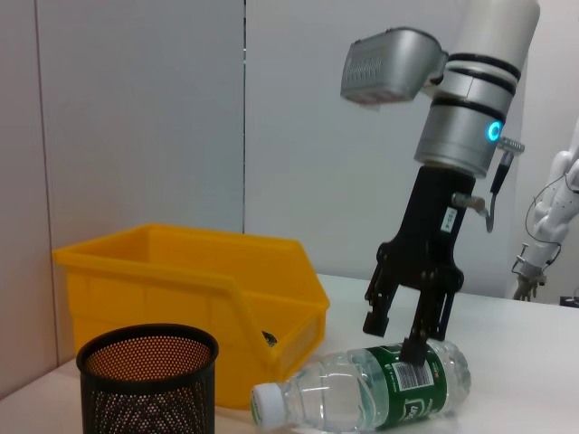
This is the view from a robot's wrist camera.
How far back from the lens is point (109, 222)? I need it in centimetres. Digits only.
58.5

How far back from the lens is point (192, 155)? I need it in centimetres. Digits only.
72.7

How far back from the lens is point (365, 302)? I need it in centimetres. Digits only.
72.4

How far back from the lens is point (553, 213)? I need it in centimetres. Digits only.
180.7

How far back from the lens is point (267, 83)? I need it in centimetres. Digits only.
83.8

How far back from the lens is point (282, 131)? I need it in centimetres. Digits only.
84.4

